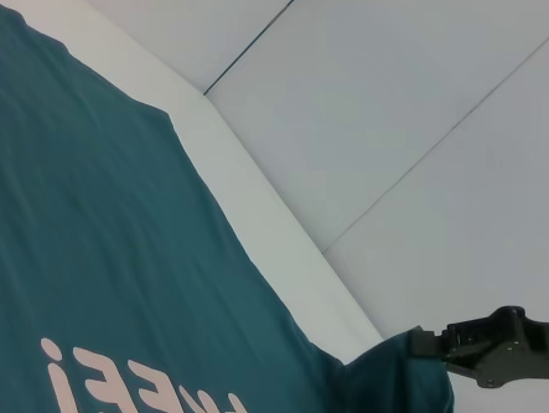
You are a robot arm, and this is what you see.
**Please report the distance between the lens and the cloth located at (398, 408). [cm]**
Approx. 56.4 cm

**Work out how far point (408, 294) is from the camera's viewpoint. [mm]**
Approx. 1003 mm

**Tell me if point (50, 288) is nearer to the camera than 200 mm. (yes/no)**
No

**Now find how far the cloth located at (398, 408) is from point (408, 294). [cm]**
Approx. 44.9 cm

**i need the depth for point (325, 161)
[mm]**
Approx. 1130 mm

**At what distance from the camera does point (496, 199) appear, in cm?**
Approx. 97.9 cm

